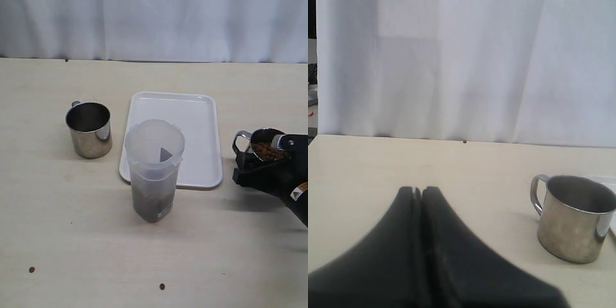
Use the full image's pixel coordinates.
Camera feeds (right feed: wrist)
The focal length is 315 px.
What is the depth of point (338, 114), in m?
0.693
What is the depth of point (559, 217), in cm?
38.2
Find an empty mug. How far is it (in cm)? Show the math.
Position in the image: (574, 219)
Endpoints: (552, 254), (581, 177)
Size in the image = √((581 − 552)² + (254 − 177)²) = 82 px
Actual size ≈ 10.5 cm
Depth = focal length × actual size ÷ size in the image = 315 × 10.5 ÷ 82 = 40.3 cm
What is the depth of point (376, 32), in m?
0.609
